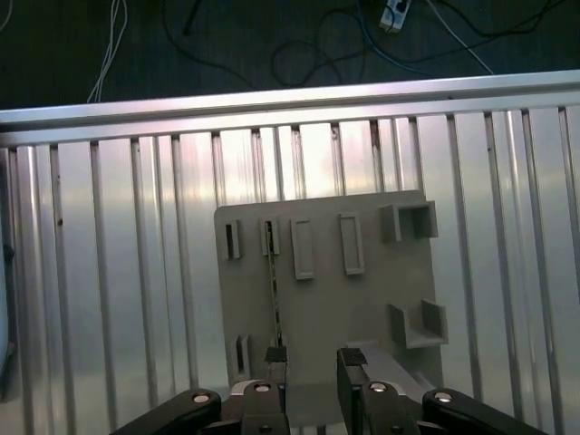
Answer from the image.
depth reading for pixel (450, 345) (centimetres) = 35.3
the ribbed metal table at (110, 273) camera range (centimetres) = 34.6
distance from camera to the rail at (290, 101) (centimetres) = 35.7
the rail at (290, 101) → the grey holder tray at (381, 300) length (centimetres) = 21.5
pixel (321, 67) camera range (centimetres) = 119.1
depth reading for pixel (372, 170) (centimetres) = 35.9
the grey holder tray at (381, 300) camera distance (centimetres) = 34.6
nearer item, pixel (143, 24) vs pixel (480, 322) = pixel (480, 322)
